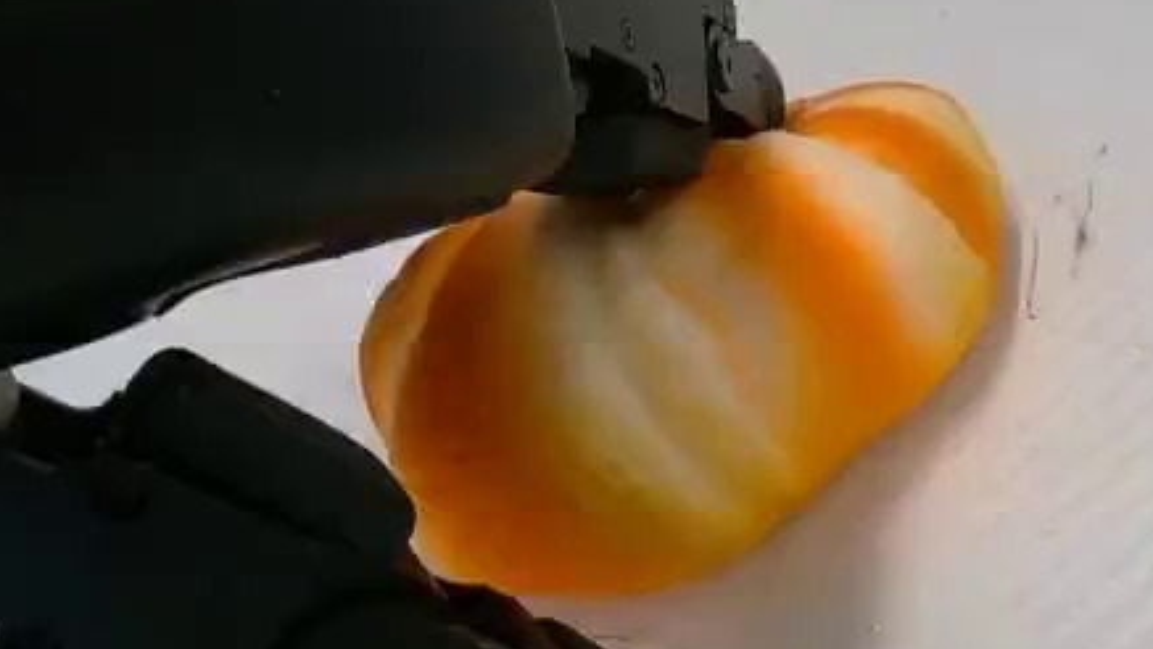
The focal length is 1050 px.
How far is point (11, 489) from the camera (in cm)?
7.6
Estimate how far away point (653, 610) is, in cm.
16.3
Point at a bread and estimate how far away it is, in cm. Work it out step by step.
Pixel: (695, 336)
Edge pixels: (654, 199), (769, 536)
Size in the image = sqrt((769 - 654)^2 + (536 - 199)^2) = 356 px
Real size ≈ 5.1 cm
Depth = focal length * real size / size in the image = 1050 * 5.1 / 356 = 15.0 cm
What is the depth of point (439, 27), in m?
0.073
